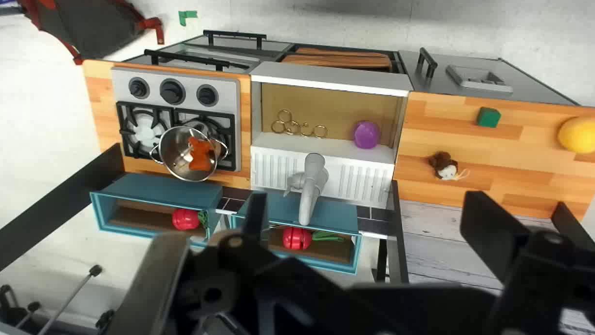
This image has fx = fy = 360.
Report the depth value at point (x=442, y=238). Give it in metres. 0.678 m
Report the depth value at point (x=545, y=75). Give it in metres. 1.133 m
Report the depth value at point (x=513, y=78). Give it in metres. 0.845 m
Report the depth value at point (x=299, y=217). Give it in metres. 0.721 m
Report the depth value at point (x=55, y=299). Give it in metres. 2.179 m
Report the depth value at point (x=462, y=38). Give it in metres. 1.143 m
